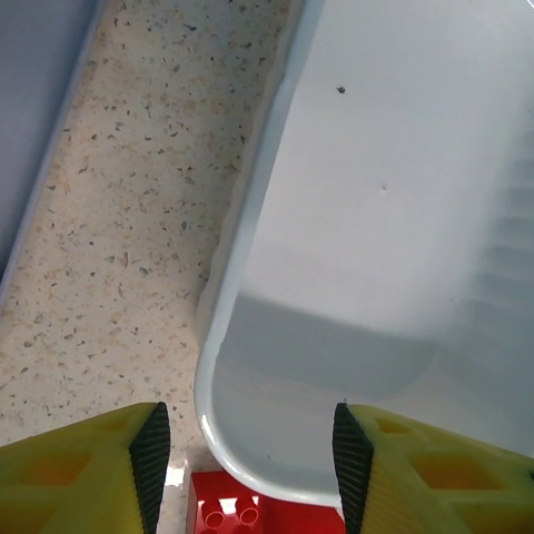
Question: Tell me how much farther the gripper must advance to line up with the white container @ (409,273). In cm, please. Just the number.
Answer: 12.9

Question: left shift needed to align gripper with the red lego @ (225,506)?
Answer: Yes

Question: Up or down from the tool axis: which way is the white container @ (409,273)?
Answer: down

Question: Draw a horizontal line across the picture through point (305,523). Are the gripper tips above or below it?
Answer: Above

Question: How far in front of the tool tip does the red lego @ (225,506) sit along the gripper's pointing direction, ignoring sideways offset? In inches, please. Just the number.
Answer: 2.3

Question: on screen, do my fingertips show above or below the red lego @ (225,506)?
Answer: Above

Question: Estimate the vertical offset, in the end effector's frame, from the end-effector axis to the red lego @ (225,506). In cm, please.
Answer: 11.4 down

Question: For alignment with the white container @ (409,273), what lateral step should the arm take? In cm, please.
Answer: 8.0 to the right

